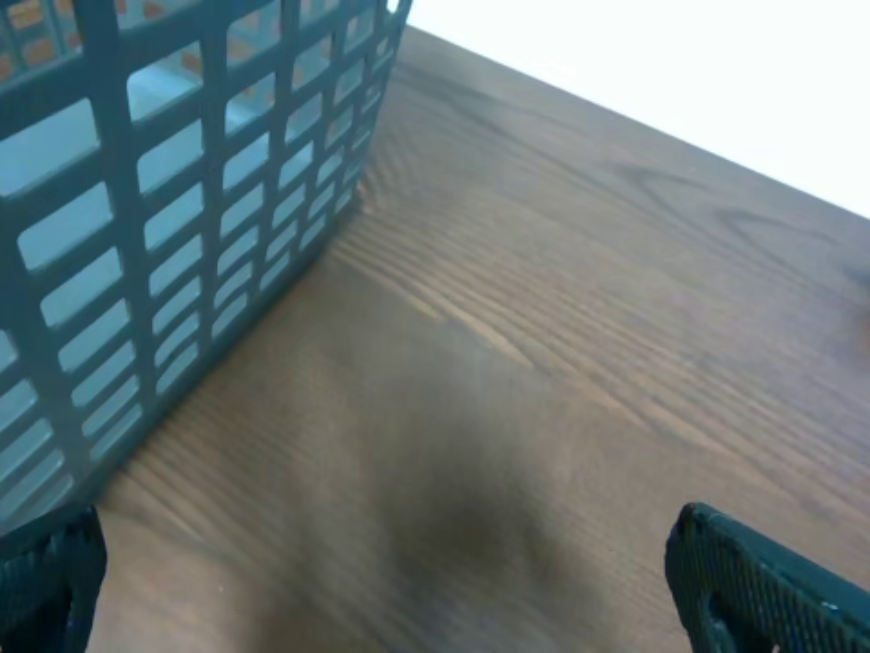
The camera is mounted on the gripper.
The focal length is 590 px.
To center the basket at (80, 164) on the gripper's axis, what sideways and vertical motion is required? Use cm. 6.7 cm to the left and 4.7 cm up
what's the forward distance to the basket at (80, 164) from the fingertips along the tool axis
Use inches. 2.5 in
